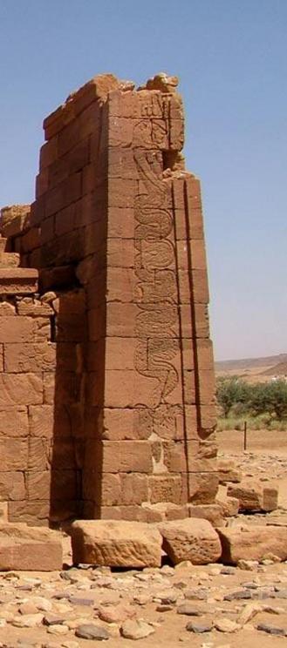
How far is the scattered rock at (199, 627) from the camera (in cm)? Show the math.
Endpoints: (185, 627), (213, 627)
Actual size ≈ 19.1 cm
Size in pixels = 213 - 185 = 28 px
Focal length ≈ 880 px
Distance = focal length · actual size / size in pixels = 880 · 19.1 / 28 = 600.3 cm
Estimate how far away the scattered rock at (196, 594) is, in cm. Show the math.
Endpoints: (183, 594), (208, 594)
Actual size ≈ 19.9 cm
Size in pixels = 208 - 183 = 25 px
Distance = focal length · actual size / size in pixels = 880 · 19.9 / 25 = 700.5 cm
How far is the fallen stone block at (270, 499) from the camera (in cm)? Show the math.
Endpoints: (269, 486), (269, 513)
Actual size ≈ 40.3 cm
Size in pixels = 513 - 486 = 27 px
Distance = focal length · actual size / size in pixels = 880 · 40.3 / 27 = 1313.5 cm
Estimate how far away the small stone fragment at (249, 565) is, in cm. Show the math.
Endpoints: (237, 564), (258, 566)
Actual size ≈ 20.5 cm
Size in pixels = √((258 - 237)² + (566 - 564)²) = 21 px
Distance = focal length · actual size / size in pixels = 880 · 20.5 / 21 = 859.0 cm
